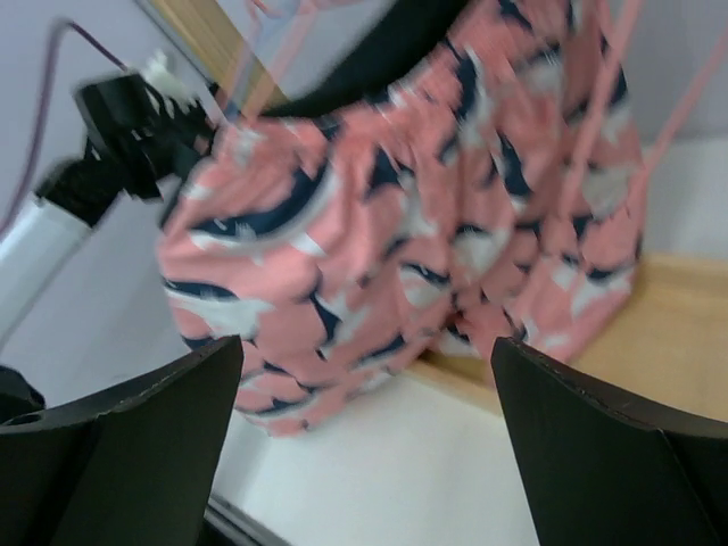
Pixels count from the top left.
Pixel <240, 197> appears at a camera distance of 30.4 centimetres.
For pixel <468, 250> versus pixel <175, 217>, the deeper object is pixel <468, 250>.
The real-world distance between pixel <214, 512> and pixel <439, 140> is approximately 29.9 centimetres.
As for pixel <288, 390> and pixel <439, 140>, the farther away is pixel <288, 390>.
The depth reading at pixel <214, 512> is 10.1 centimetres.
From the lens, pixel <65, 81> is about 72.1 centimetres away.
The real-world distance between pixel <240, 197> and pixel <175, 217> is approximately 4.8 centimetres.
